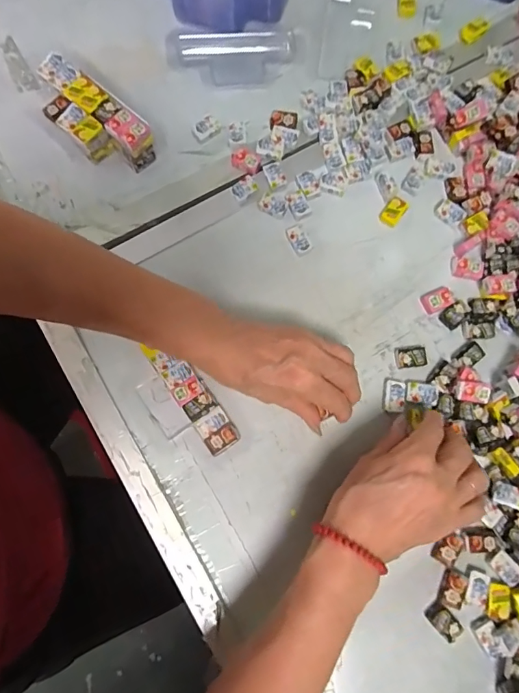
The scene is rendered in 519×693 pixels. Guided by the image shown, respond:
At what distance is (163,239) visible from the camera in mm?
412

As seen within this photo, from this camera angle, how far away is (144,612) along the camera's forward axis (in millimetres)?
466

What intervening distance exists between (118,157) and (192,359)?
250mm

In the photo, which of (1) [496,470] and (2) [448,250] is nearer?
(1) [496,470]

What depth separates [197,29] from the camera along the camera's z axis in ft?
1.542

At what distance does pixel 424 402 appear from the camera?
14.78 inches

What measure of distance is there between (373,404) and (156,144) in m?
0.319

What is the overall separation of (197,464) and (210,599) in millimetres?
105

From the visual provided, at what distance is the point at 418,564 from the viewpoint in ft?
1.150

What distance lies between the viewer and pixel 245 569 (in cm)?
34.0

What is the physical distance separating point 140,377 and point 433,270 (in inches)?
11.33

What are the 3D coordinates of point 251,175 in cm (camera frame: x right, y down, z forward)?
(-0.8, -16.1, 42.7)

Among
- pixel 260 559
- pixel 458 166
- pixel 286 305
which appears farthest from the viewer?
pixel 458 166

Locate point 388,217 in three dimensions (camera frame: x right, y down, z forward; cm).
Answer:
(12.2, -12.1, 42.4)

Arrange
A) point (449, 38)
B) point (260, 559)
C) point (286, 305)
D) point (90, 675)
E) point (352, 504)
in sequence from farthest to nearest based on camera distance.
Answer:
1. point (90, 675)
2. point (449, 38)
3. point (286, 305)
4. point (260, 559)
5. point (352, 504)

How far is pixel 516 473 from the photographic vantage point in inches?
14.01

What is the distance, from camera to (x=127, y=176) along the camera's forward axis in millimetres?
431

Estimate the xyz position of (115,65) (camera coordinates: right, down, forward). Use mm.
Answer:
(-145, -280, 453)

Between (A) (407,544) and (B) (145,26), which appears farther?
(B) (145,26)

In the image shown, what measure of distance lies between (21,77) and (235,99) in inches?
8.69

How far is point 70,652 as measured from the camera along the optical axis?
429 millimetres

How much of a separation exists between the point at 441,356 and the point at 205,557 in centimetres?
26.6

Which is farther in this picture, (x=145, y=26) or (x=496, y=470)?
(x=145, y=26)
